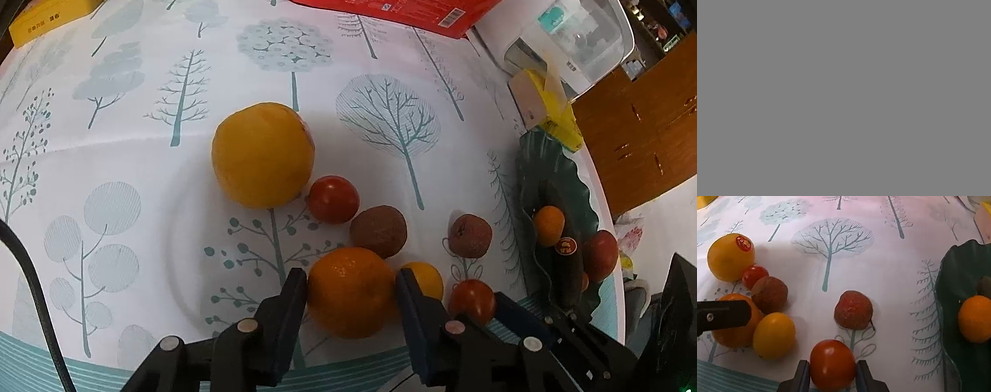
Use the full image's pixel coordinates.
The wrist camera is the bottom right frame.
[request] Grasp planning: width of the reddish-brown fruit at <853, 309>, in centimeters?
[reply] roughly 2.9 cm
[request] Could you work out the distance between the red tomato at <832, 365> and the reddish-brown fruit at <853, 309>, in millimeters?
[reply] roughly 44 mm
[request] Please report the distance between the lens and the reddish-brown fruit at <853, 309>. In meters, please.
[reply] roughly 0.134 m
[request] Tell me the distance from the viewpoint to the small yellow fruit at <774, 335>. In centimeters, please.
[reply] roughly 12.7 cm
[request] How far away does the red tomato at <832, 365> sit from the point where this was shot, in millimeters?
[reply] roughly 112 mm
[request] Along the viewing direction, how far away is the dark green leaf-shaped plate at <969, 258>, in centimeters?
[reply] roughly 16.5 cm
